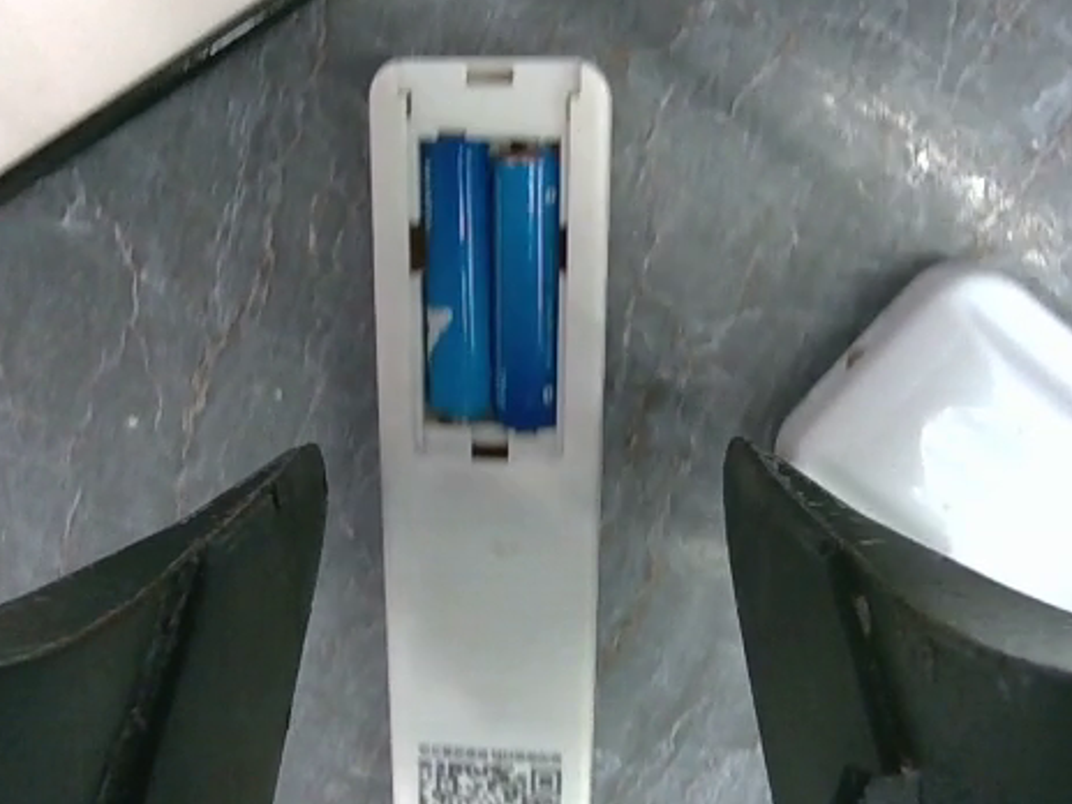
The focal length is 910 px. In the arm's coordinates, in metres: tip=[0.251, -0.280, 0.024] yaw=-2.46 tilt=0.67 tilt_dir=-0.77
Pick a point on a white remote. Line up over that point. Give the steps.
White remote: pixel (488, 675)
Going straight down, the gripper lands at: (526, 457)
Error right in the picture: about -0.007 m
Error up in the picture: about -0.044 m
Picture right, in the arm's axes = (cos(yaw), sin(yaw)) = (cos(-2.46), sin(-2.46)) = (-0.777, -0.630)
Picture up, in the arm's axes = (-sin(yaw), cos(yaw)) = (0.630, -0.777)
Move = error right * picture right + error up * picture up = -0.007 * (-0.777, -0.630) + (-0.044) * (0.630, -0.777) = (-0.022, 0.039) m
Target = tip + move = (0.251, -0.280) + (-0.022, 0.039) = (0.229, -0.241) m
Length of the move = sqrt((-0.022)^2 + 0.039^2) = 0.045 m
Lined up to begin with (within 0.02 m)? 0.045 >= 0.02, so no
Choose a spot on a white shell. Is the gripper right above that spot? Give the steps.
White shell: pixel (985, 423)
Going straight down, the gripper lands at: (526, 457)
Error right in the picture: about 0.071 m
Error up in the picture: about 0.010 m
Picture right, in the arm's axes = (cos(yaw), sin(yaw)) = (cos(-2.46), sin(-2.46)) = (-0.777, -0.630)
Picture up, in the arm's axes = (-sin(yaw), cos(yaw)) = (0.630, -0.777)
Move = error right * picture right + error up * picture up = 0.071 * (-0.777, -0.630) + 0.010 * (0.630, -0.777) = (-0.049, -0.052) m
Target = tip + move = (0.251, -0.280) + (-0.049, -0.052) = (0.202, -0.332) m
Length of the move = sqrt((-0.049)^2 + (-0.052)^2) = 0.071 m
Lined up (within 0.02 m)? 0.071 >= 0.02, so no
